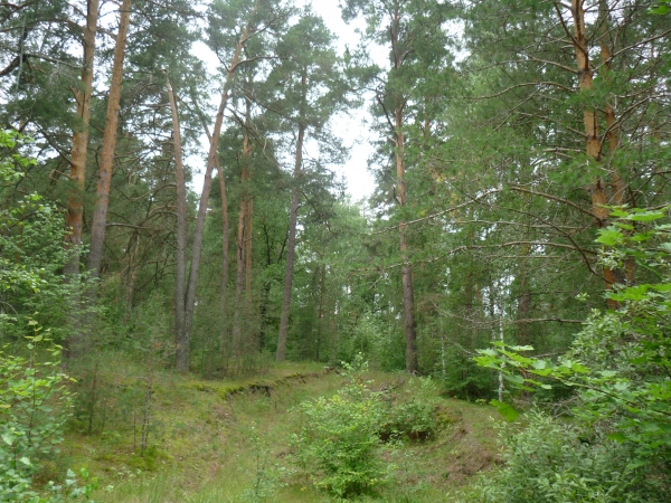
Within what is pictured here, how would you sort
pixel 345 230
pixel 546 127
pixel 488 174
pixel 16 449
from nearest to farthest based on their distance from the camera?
pixel 16 449, pixel 488 174, pixel 546 127, pixel 345 230

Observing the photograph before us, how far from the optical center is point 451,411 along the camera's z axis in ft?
35.0

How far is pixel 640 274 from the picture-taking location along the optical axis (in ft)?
20.9

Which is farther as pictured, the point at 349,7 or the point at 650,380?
the point at 349,7

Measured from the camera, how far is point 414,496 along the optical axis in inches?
245

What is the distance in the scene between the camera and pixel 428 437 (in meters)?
10.2

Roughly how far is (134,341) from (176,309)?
4078mm

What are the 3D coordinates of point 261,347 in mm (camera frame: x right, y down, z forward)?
(-3445, 4433, 20687)

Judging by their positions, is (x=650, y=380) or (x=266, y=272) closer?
(x=650, y=380)

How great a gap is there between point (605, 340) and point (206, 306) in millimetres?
12660

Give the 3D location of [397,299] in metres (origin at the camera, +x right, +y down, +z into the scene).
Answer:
(2.56, 1.96, 18.41)

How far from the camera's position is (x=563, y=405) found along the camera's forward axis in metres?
5.21

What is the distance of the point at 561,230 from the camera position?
614 cm

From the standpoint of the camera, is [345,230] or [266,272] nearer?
[345,230]

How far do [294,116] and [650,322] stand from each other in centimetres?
1555

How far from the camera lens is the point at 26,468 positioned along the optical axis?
3.11 m

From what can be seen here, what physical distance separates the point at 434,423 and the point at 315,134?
39.8 ft

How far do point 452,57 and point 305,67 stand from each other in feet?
29.1

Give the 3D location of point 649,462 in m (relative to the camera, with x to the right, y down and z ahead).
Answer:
(2.04, 1.37, 2.89)

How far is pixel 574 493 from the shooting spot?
3.13m

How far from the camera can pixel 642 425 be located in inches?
102

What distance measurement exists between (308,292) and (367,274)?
2106 centimetres

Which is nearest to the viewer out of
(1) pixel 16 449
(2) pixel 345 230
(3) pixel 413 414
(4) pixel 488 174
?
(1) pixel 16 449
